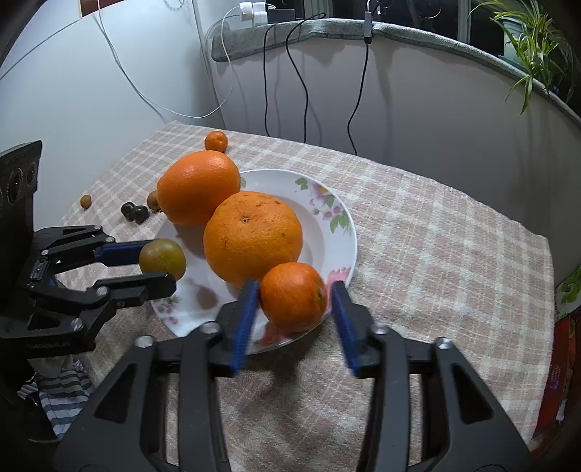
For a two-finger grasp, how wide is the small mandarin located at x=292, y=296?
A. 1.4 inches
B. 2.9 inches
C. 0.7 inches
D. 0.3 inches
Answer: A. 1.4 inches
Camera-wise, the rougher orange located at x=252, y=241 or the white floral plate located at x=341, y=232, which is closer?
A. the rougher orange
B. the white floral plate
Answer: A. the rougher orange
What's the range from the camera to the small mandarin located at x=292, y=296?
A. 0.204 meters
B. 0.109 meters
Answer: B. 0.109 meters
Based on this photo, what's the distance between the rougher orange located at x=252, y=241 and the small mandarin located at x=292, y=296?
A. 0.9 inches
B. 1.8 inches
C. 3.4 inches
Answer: B. 1.8 inches
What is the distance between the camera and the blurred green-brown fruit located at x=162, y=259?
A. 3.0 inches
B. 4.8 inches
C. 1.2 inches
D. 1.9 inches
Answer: B. 4.8 inches
